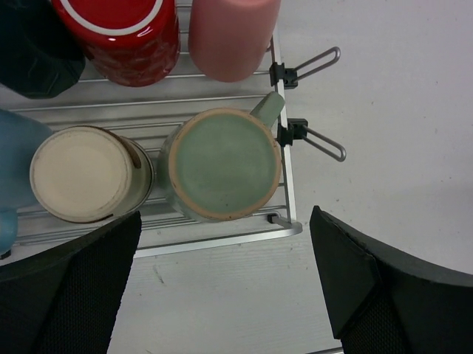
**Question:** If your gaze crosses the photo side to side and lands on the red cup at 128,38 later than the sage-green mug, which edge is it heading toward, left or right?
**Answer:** left

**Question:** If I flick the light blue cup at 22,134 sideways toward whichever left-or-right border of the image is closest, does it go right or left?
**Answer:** left

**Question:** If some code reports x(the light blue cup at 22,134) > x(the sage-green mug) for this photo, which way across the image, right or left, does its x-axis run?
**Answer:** left

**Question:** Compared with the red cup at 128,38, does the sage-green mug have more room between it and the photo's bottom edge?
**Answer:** no

